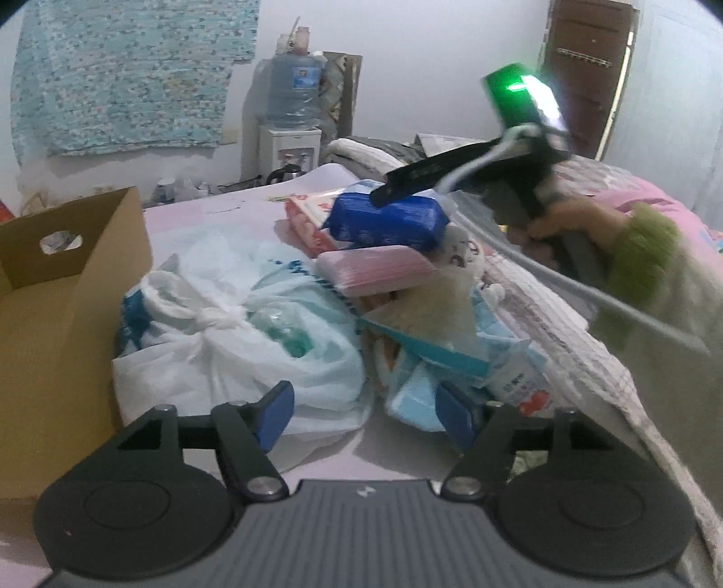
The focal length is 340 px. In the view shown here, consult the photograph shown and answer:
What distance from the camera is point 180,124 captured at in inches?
52.72

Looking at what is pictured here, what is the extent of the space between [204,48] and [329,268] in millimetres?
1683

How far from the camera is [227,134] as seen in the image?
1531mm

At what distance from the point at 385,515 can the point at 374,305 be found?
24.5cm

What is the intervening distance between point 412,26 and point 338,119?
81.5 cm

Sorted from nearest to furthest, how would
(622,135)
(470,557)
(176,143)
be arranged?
(470,557) → (176,143) → (622,135)

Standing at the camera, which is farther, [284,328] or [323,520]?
[284,328]

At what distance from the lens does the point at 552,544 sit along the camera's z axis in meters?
0.039

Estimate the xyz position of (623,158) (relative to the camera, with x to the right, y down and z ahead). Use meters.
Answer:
(1.856, -1.068, 1.744)

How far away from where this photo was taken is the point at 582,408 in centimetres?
29.7

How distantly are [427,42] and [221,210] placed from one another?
1.945 meters

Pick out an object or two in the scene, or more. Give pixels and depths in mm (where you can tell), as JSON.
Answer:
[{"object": "knotted white bag", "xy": [234, 334], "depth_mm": 213}, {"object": "cardboard box", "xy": [68, 288]}]

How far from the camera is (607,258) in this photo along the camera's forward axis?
204 mm

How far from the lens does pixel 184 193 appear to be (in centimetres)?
147.2

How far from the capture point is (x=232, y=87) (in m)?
1.373

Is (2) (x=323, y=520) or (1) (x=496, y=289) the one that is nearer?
(2) (x=323, y=520)

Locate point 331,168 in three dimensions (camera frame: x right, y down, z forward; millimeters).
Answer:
(-74, -286, 665)

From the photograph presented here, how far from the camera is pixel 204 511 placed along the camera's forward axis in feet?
0.157
